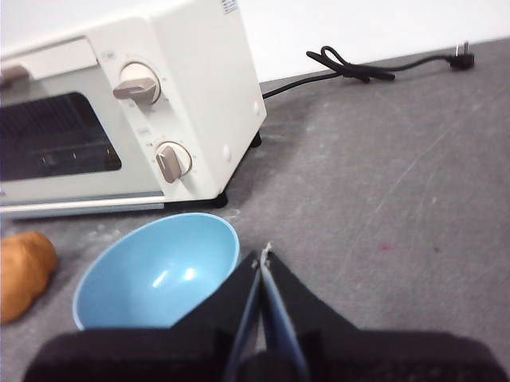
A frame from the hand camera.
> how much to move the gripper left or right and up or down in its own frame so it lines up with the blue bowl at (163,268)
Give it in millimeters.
In the tool frame, pointing the fingers straight at the blue bowl at (163,268) calls for a shift of 85 mm to the left and 105 mm down.
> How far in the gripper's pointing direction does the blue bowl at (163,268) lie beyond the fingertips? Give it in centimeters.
Approx. 15.2 cm.
